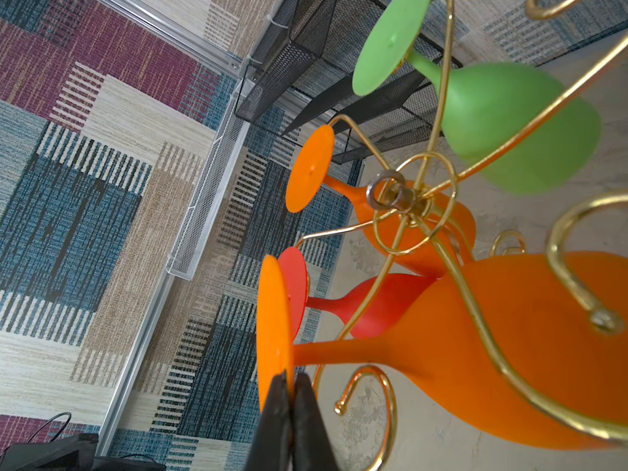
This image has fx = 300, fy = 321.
Of the spot at column 15, row 185 and the spot at column 198, row 400, the one with the larger depth is the spot at column 198, row 400.
The camera is separated from the spot at column 395, row 302 by 10.5 in.
The scene depth at the spot at column 66, row 146 is 23.0 in.
The estimated depth of the spot at column 4, row 271 from the camera is 21.3 in.
Measured point to point, the spot at column 66, row 146 and the spot at column 198, row 400 are 24.3 in apart.
The scene depth at the spot at column 276, row 430 is 2.8 in.
The actual distance between the spot at column 395, row 302 and the spot at column 34, row 357 is close to 28.4 in.
Seen from the camera, the spot at column 34, row 357 lies at a depth of 22.3 in.
